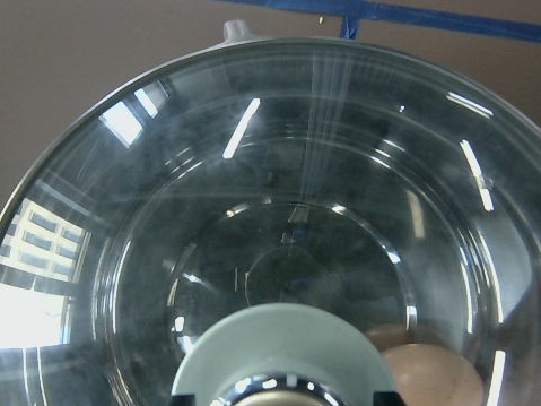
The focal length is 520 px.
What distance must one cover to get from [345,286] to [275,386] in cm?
14.9

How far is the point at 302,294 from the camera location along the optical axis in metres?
0.276

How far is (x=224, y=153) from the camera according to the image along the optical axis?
238 millimetres

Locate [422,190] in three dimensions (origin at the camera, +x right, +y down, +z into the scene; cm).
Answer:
(7.1, -0.6, 24.8)

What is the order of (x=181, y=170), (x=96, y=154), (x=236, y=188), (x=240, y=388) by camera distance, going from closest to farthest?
(x=240, y=388)
(x=96, y=154)
(x=181, y=170)
(x=236, y=188)

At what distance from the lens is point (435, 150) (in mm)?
221

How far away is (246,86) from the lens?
207mm

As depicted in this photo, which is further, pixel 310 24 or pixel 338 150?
pixel 310 24

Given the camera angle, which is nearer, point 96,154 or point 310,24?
point 96,154

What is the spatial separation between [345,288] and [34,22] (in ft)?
0.818

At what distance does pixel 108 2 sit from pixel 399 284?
239 mm

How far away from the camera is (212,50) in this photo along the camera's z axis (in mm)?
191

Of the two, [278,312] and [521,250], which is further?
[521,250]

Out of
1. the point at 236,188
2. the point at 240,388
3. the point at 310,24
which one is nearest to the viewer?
the point at 240,388

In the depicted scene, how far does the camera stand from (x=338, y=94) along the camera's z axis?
0.696 feet

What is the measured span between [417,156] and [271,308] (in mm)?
113

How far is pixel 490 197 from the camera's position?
217 millimetres

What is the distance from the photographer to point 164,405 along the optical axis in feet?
0.825

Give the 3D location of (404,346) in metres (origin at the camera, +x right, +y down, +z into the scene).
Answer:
(0.067, 0.072, 0.262)

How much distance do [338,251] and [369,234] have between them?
1.8cm

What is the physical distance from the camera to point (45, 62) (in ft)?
1.064

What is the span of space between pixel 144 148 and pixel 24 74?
0.164 m

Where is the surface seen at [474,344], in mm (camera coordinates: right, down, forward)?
(97, 67, 250)
